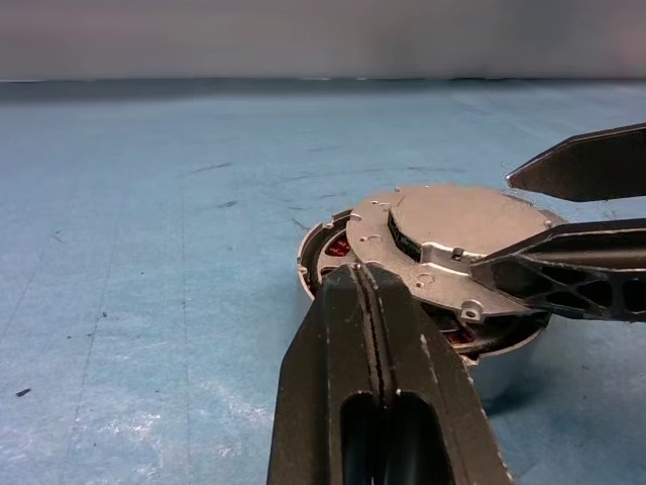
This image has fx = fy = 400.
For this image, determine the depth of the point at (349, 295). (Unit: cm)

8 centimetres

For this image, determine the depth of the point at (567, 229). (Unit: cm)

10 centimetres

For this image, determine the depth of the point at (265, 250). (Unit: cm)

22 centimetres

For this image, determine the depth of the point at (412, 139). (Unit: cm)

39 centimetres

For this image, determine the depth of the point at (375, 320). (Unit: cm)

7 centimetres

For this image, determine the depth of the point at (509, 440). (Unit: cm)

13 centimetres

